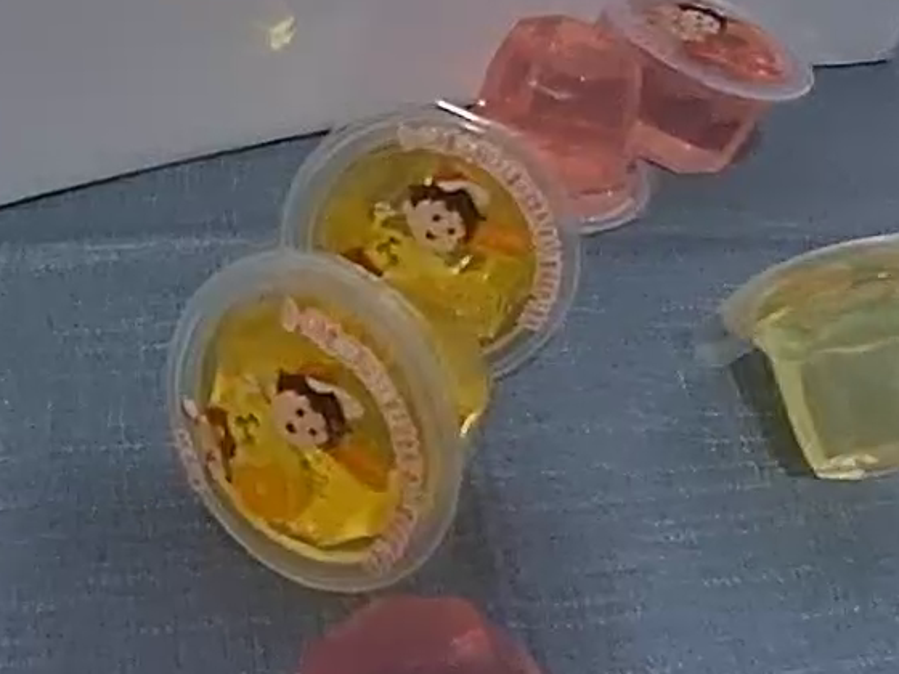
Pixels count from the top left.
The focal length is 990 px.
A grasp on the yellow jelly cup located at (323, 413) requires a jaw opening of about 0.046 m.
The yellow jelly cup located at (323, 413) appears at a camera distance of 0.129 m.
